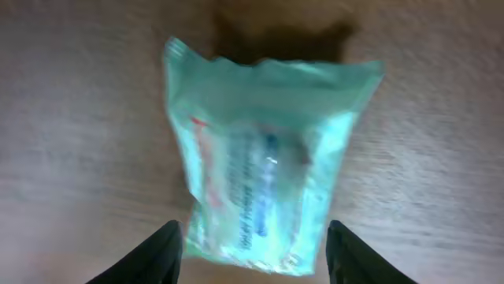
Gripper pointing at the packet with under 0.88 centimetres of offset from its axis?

No

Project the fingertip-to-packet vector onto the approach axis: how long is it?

Approx. 0.9 centimetres

